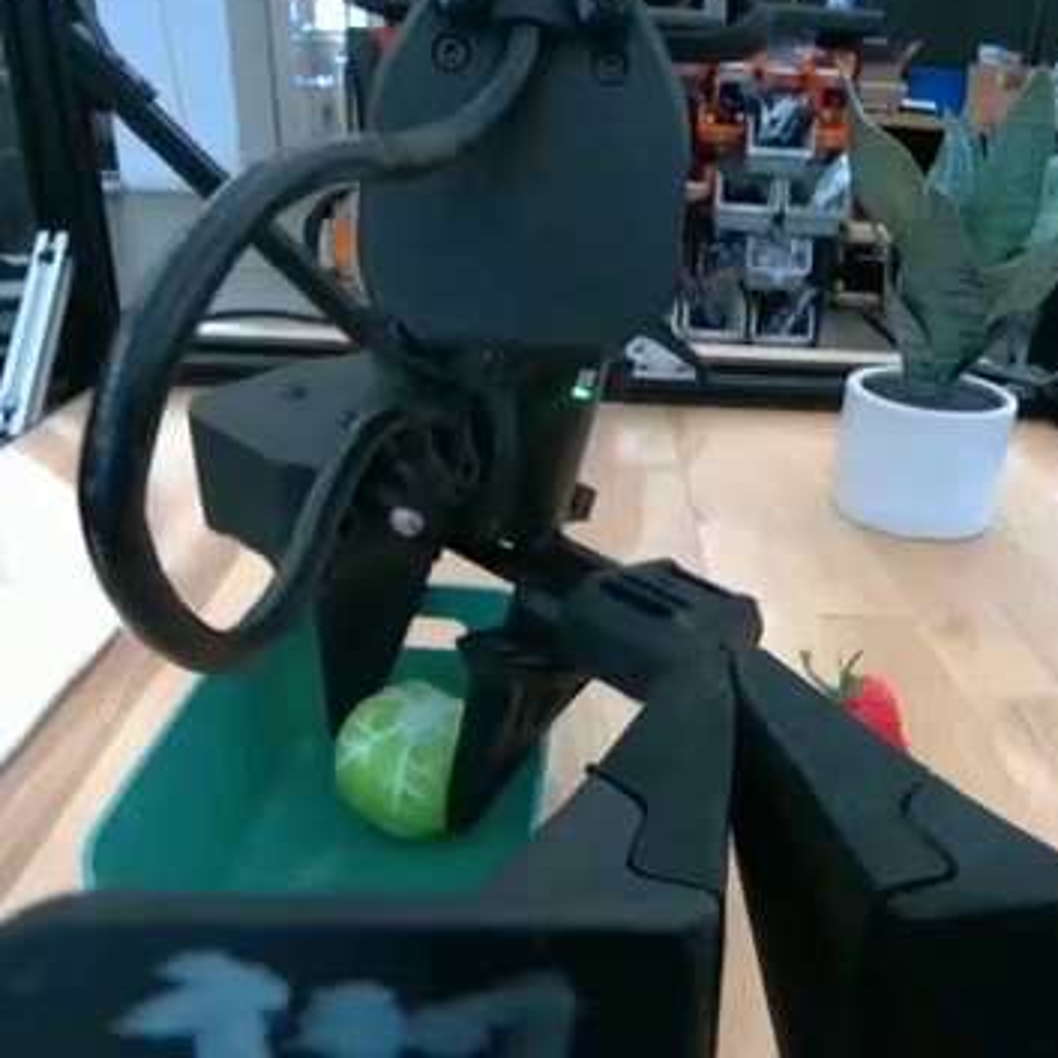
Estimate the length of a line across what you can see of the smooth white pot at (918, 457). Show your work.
Real span ≈ 9.2 cm
Edges: (840, 442), (1003, 466)
Apparent span = √((1003 - 840)² + (466 - 442)²) = 165 px
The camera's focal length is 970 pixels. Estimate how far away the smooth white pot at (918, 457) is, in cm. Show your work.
Depth = focal length × real span / apparent span = 970 × 9.2 / 165 = 54.1 cm
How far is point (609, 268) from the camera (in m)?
0.185
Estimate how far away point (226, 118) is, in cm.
469.5
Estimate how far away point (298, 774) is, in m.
0.338
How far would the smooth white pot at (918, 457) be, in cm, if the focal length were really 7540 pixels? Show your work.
Depth = focal length × real span / apparent span = 7540 × 9.2 / 165 = 420.4 cm
